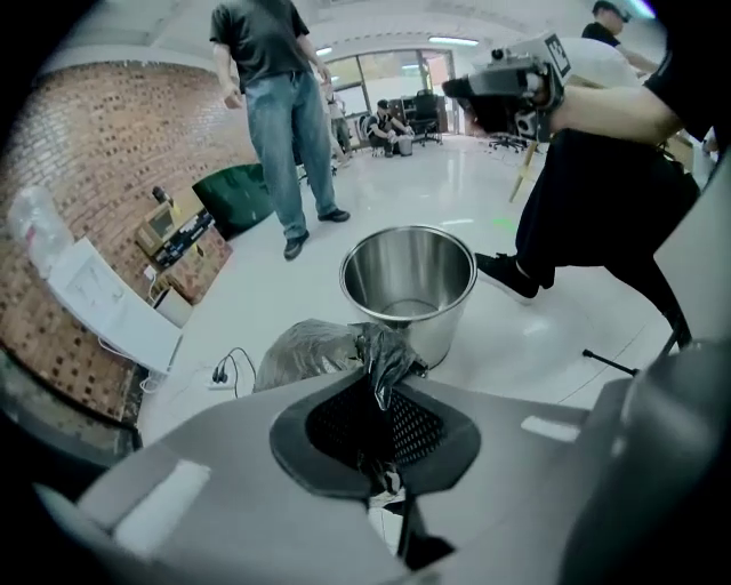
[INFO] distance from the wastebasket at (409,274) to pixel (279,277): 75cm.
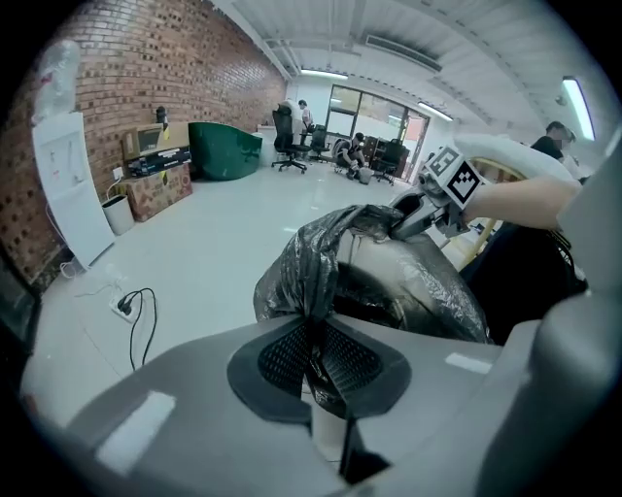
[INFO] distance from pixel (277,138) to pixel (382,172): 281cm.
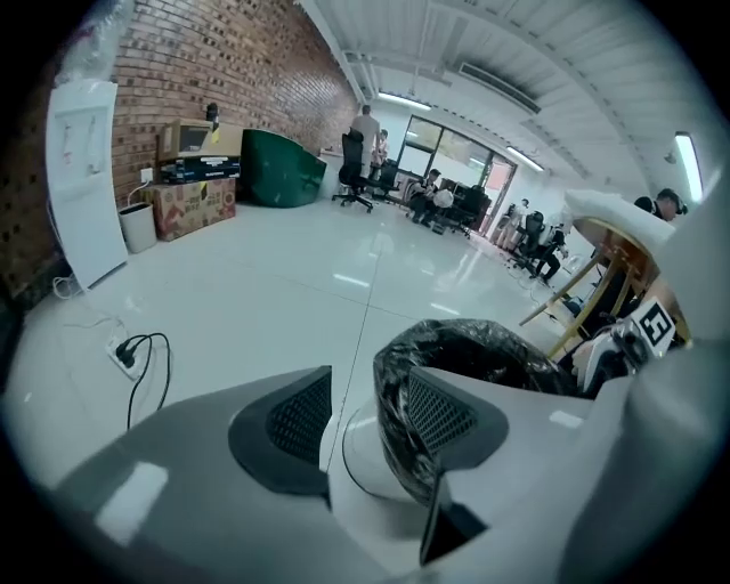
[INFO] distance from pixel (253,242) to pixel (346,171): 189cm.
